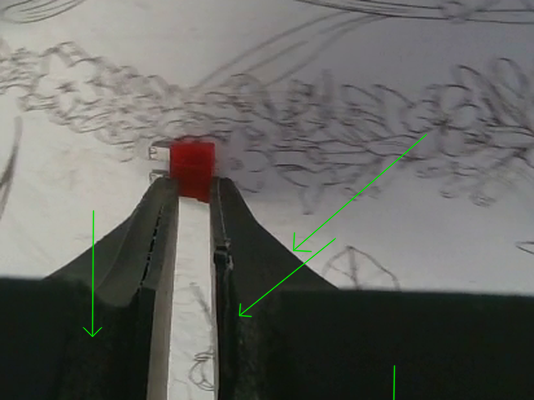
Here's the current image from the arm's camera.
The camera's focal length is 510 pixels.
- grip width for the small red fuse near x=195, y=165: 0.5 in
